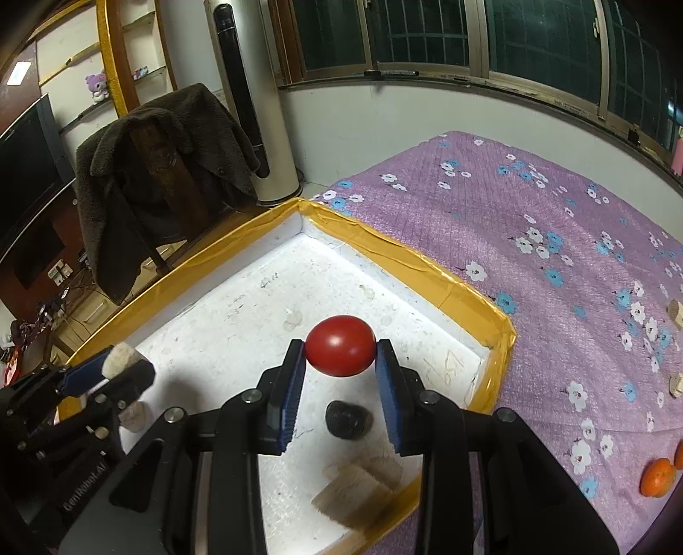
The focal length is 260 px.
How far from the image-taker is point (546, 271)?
0.198 m

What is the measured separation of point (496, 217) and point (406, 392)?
271mm

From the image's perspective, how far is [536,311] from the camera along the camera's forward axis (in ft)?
0.563

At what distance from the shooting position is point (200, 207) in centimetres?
76.9

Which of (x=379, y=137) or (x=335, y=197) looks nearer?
(x=335, y=197)

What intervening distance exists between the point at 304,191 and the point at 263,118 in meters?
0.661

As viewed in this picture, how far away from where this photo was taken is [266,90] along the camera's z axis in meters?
1.270

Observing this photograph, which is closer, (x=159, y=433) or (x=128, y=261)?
(x=159, y=433)

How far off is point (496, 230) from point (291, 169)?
174.3cm

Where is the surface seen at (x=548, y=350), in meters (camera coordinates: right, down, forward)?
(0.159, 0.052, 0.147)

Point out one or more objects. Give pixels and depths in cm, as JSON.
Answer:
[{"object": "red tomato", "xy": [340, 346], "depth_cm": 10.2}, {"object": "dark fruit", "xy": [347, 419], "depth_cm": 12.7}, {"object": "purple cloth", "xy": [555, 205], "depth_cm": 25.7}, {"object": "white tray", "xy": [384, 252], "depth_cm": 19.3}]

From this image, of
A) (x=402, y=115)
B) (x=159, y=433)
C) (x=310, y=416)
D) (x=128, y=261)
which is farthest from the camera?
(x=402, y=115)

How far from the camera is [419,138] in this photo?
114.0cm

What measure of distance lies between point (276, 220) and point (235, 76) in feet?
5.030

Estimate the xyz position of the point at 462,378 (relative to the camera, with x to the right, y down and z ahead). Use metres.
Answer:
(0.081, 0.063, 0.150)

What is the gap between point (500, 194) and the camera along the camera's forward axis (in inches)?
11.62

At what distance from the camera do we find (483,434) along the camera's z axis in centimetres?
6.1

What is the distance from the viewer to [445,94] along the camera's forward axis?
886 millimetres
